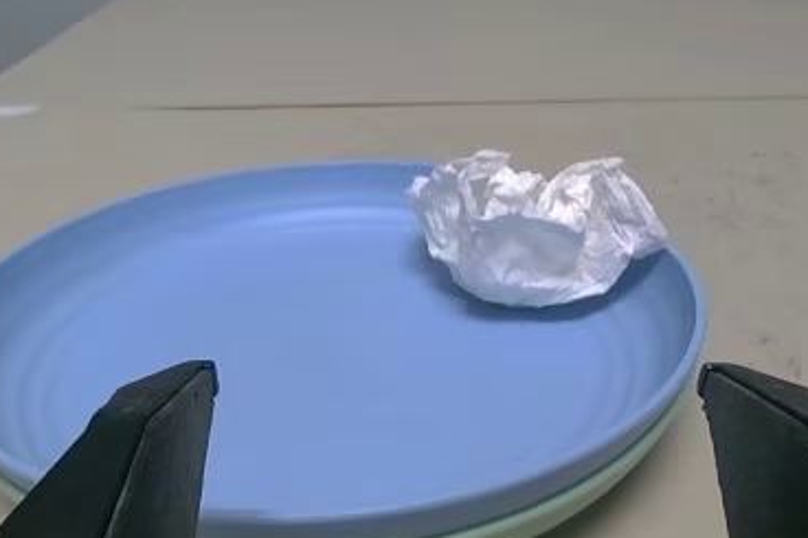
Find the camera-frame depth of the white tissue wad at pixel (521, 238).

Depth: 23.5 cm.

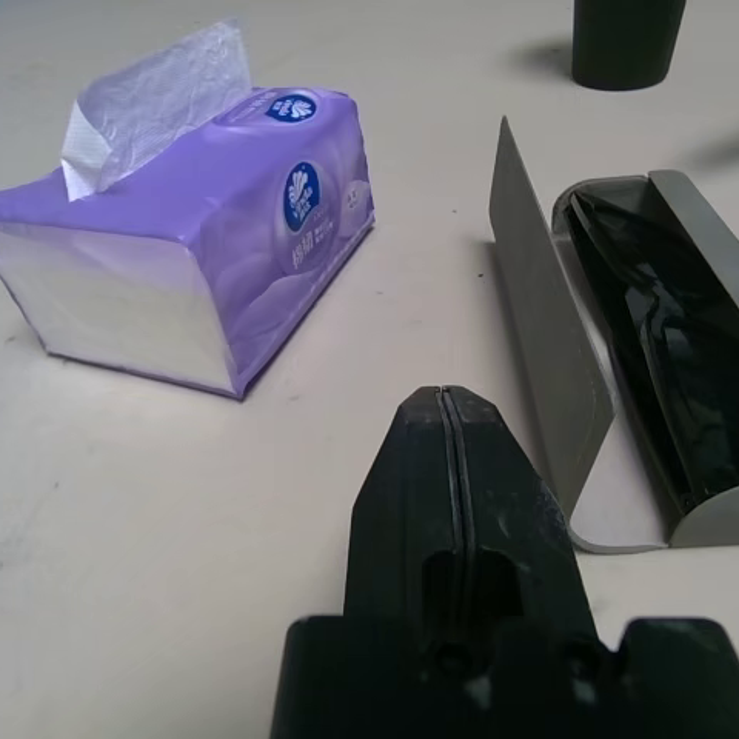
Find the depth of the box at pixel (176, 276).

Depth: 17.8 cm.

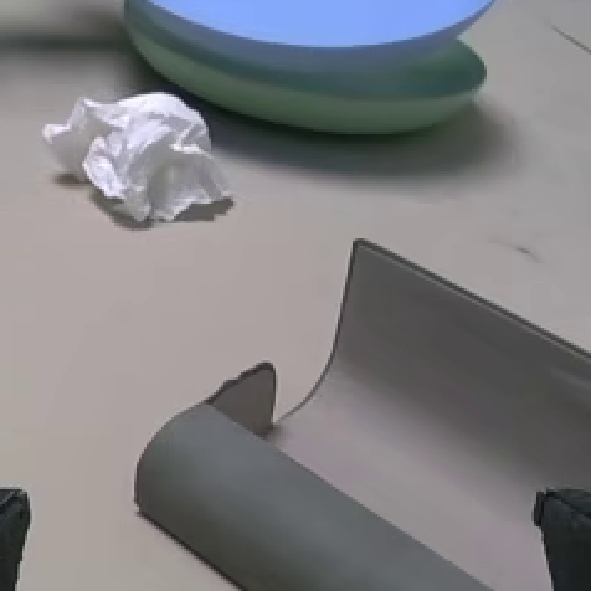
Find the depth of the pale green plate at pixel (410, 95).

Depth: 44.4 cm.

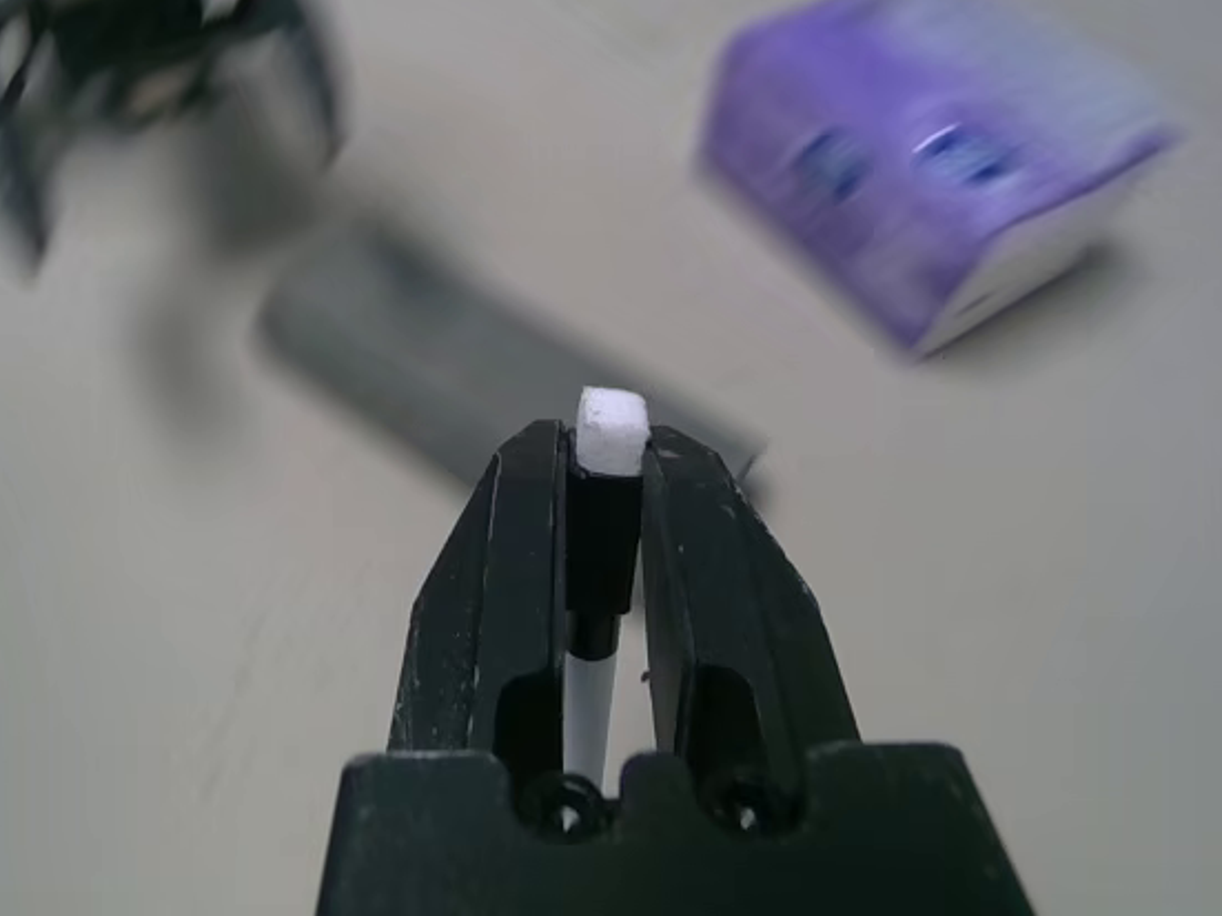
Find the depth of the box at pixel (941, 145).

Depth: 27.0 cm.

